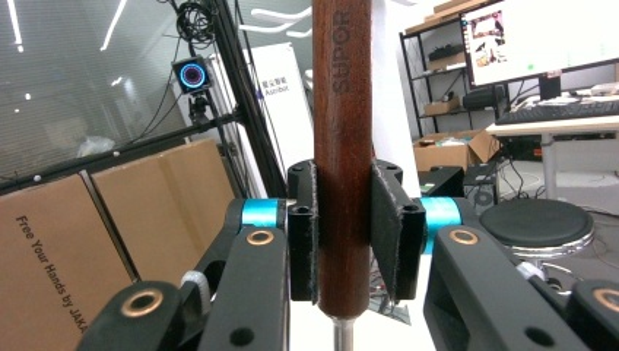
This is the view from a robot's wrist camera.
Question: For the dark wooden handle at (x=342, y=146) and the spot at pixel (x=171, y=170), which is farther from the camera?
a) the dark wooden handle at (x=342, y=146) b) the spot at pixel (x=171, y=170)
Answer: b) the spot at pixel (x=171, y=170)

Question: Find the depth of the spot at pixel (x=548, y=120).
a) 8.0 feet b) 4.0 feet c) 2.0 feet d) 15.7 feet
Answer: b) 4.0 feet

Question: Is the spot at pixel (x=573, y=95) or is the spot at pixel (x=108, y=206) the farther one from the camera?
a) the spot at pixel (x=573, y=95) b) the spot at pixel (x=108, y=206)
Answer: b) the spot at pixel (x=108, y=206)

Question: The dark wooden handle at (x=342, y=146) to the spot at pixel (x=548, y=120), how far?
a) 4.8 feet b) 2.7 feet
Answer: a) 4.8 feet

Question: What's the depth of the spot at pixel (x=548, y=142) in this frame?
a) 2.3 feet b) 5.0 feet c) 10.7 feet
Answer: b) 5.0 feet

Question: What's the distance from my viewpoint to the spot at pixel (x=300, y=130)?
a) 13.7 feet b) 23.3 feet c) 8.1 feet d) 4.8 feet
Answer: c) 8.1 feet

